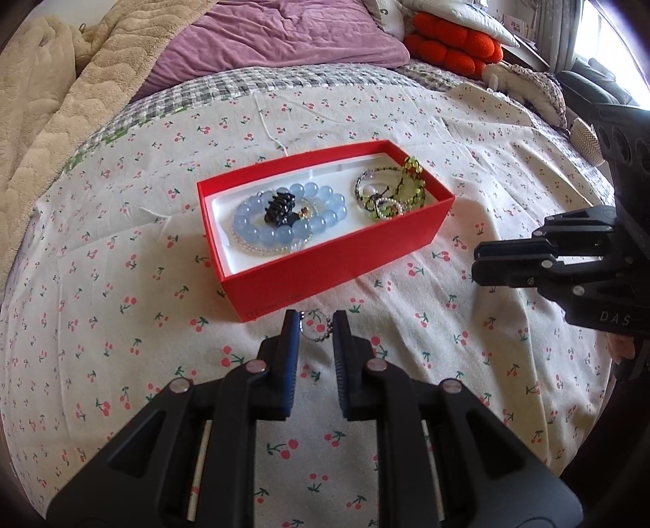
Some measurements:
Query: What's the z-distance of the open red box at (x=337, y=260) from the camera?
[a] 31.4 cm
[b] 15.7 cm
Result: b
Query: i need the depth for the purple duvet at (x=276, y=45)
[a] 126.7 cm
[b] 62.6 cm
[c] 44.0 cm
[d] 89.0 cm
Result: c
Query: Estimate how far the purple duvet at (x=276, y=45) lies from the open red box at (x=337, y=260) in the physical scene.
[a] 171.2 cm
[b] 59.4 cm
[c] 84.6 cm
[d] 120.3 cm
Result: b
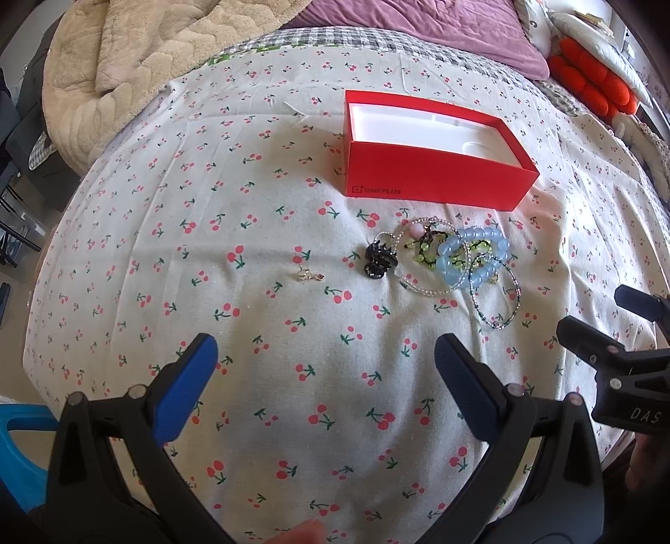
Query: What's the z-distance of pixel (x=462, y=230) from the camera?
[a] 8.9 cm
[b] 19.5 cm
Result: b
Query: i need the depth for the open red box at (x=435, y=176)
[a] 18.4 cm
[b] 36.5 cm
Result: a
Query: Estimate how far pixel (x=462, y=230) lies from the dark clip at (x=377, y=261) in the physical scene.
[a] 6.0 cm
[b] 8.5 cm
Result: b
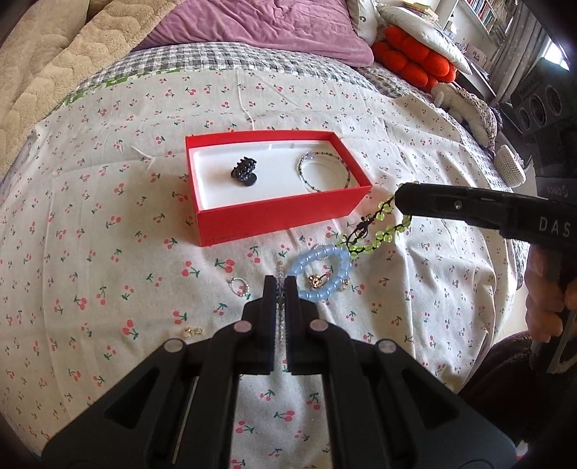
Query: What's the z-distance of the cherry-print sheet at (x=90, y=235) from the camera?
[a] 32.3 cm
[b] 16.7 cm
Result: b
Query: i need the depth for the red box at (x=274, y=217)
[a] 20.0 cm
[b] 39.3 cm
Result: a
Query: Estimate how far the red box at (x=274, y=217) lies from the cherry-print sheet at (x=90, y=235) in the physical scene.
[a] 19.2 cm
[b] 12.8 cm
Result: a
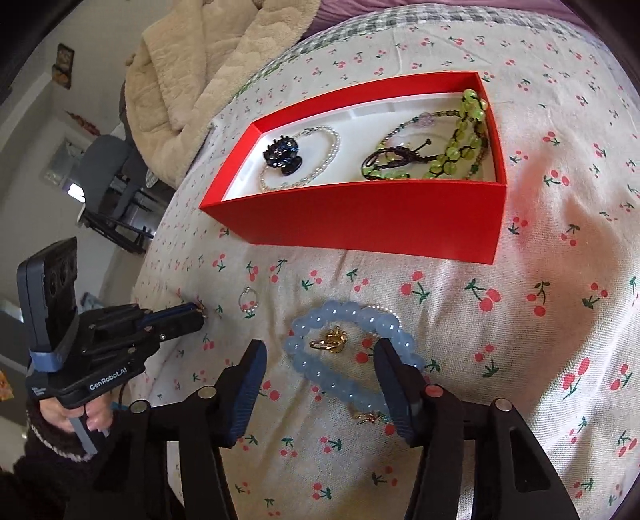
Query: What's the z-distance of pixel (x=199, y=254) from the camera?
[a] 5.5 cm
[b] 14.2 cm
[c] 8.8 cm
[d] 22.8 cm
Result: d
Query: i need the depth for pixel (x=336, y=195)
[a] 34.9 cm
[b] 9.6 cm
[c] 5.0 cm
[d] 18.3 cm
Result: b
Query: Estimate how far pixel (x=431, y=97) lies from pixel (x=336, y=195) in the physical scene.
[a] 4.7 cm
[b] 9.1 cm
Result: b
